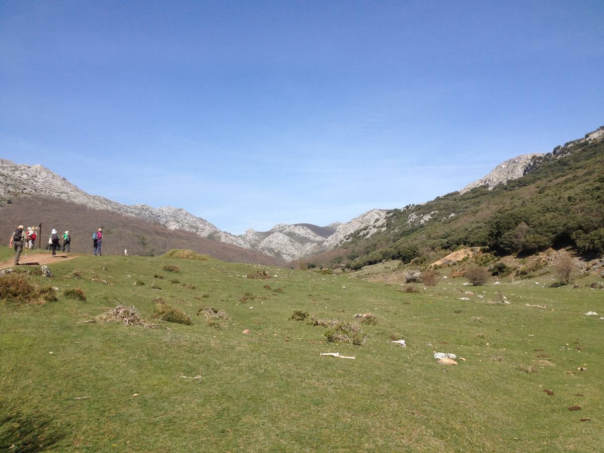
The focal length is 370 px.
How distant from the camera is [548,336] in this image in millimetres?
17812

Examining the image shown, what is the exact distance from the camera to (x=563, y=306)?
1005 inches

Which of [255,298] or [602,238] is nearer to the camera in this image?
[255,298]

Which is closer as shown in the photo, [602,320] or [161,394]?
[161,394]

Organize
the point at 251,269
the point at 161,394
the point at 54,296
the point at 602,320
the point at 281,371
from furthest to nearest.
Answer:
the point at 251,269 → the point at 602,320 → the point at 54,296 → the point at 281,371 → the point at 161,394

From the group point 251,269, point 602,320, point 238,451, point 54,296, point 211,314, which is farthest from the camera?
point 251,269

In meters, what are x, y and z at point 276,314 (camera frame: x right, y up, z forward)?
(-1.33, -4.60, 19.17)

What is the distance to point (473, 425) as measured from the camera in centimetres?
830

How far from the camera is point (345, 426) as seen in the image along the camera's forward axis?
23.6 ft

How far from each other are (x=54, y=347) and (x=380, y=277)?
64.6m

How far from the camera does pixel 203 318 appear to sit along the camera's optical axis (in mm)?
16094

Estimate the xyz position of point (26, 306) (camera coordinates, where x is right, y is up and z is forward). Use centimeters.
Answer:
(-871, -253, 1159)

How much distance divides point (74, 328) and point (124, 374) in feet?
11.5

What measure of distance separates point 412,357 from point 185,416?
9115mm

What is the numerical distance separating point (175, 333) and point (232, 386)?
167 inches

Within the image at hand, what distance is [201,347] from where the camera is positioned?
10.8m

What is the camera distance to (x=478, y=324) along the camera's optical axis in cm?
1997

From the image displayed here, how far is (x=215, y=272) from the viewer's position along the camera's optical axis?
3409 centimetres

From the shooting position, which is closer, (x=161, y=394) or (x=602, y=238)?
(x=161, y=394)

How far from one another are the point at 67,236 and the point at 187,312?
16.8 metres

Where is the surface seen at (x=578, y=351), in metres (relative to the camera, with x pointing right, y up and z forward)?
(11.72, -5.29, 15.54)

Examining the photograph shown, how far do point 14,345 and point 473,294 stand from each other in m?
31.8

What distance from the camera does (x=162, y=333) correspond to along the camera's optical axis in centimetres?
1151
